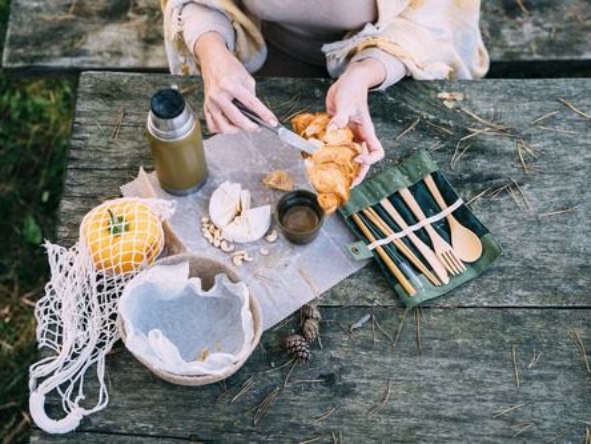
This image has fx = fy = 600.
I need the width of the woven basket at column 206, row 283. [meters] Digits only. 0.217
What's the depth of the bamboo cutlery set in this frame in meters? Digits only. 1.015
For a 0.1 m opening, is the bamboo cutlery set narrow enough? no
